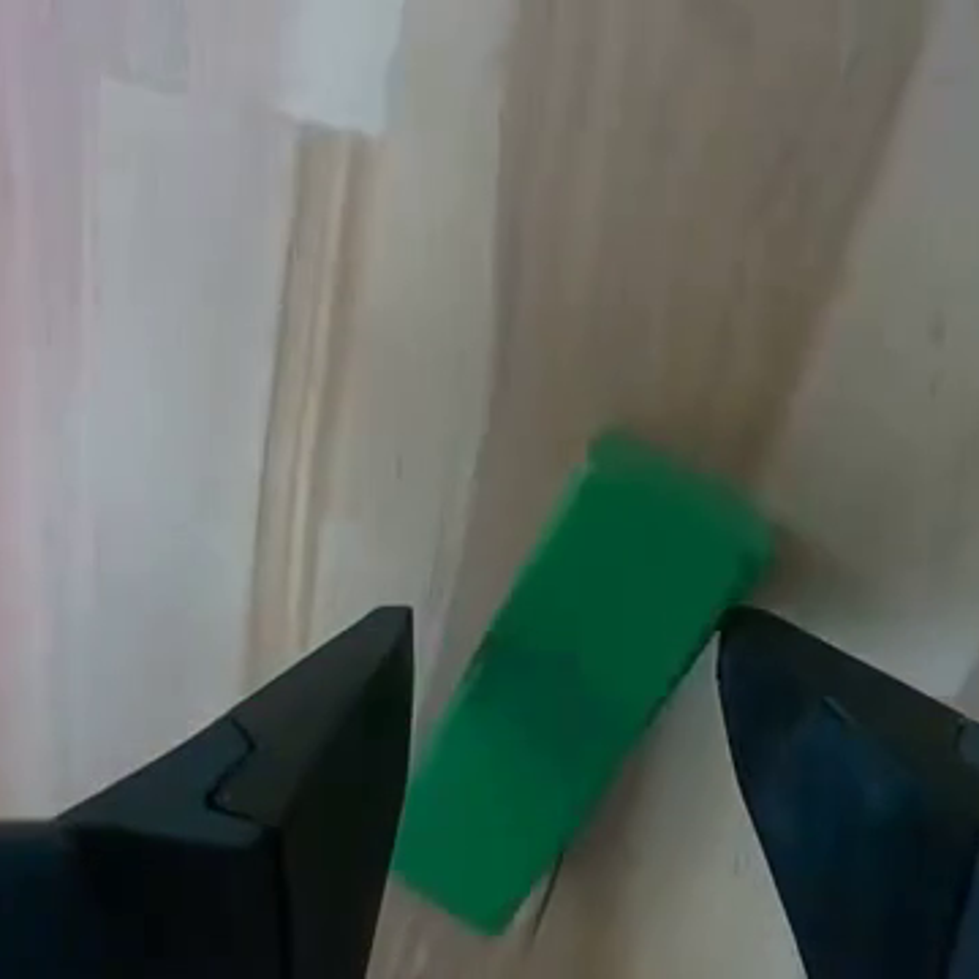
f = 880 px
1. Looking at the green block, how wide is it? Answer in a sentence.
The breadth of the green block is about 2.4 centimeters.
